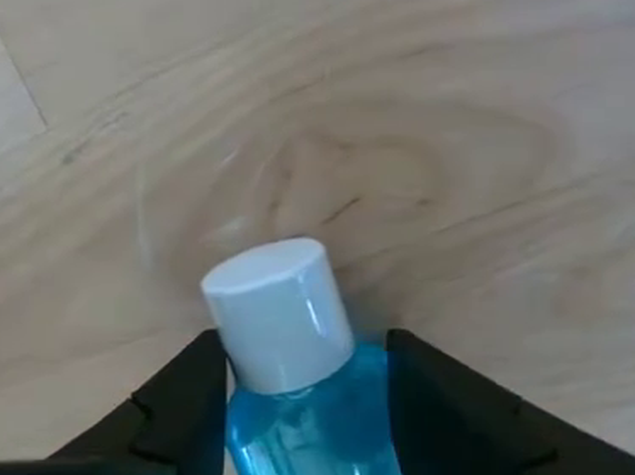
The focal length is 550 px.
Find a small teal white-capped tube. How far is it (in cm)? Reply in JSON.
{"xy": [286, 370], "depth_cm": 9.6}
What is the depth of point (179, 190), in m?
0.11
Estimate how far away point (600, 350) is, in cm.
10.7
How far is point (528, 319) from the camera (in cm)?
10.7
